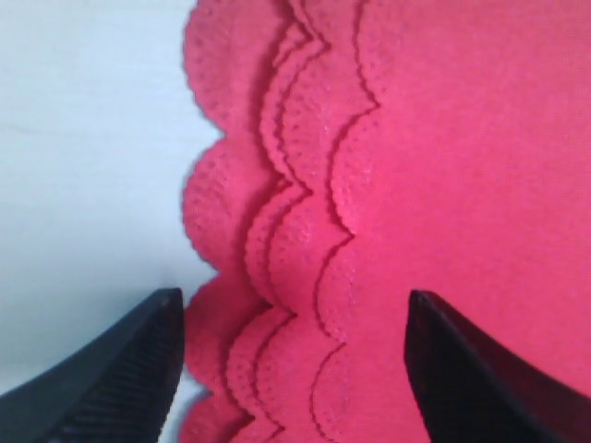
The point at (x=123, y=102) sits 10 centimetres from the camera.
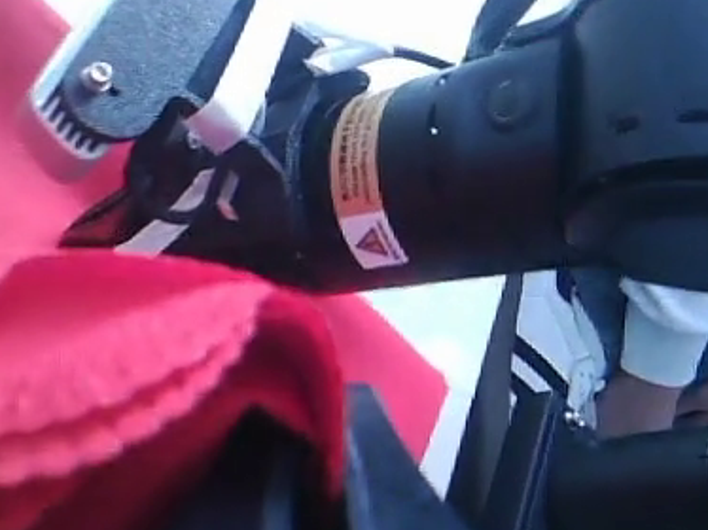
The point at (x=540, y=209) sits 22 centimetres from the camera.
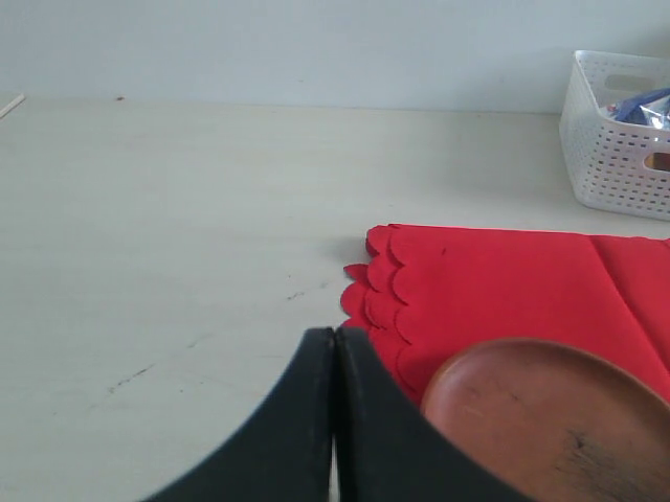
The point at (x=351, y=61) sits 60 centimetres from the camera.
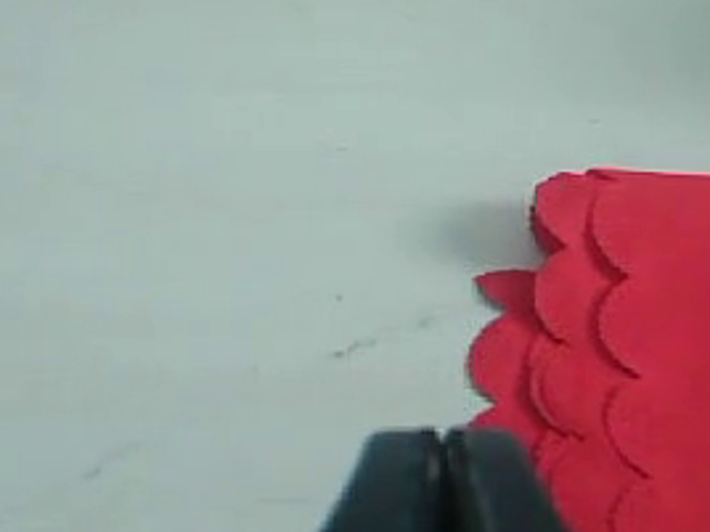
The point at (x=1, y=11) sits 52 centimetres from the camera.
